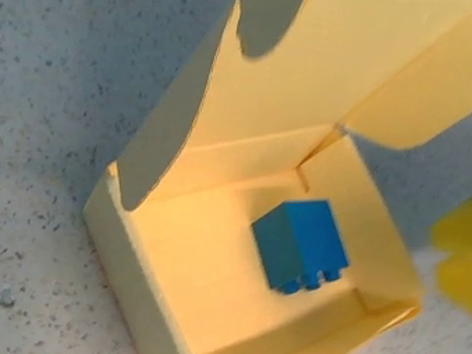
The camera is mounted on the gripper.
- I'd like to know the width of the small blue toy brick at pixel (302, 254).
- 4.2cm
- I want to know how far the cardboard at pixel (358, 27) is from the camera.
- 20.0cm
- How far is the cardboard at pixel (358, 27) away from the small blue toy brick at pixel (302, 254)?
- 11.0cm
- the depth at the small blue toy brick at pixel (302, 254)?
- 27.0cm
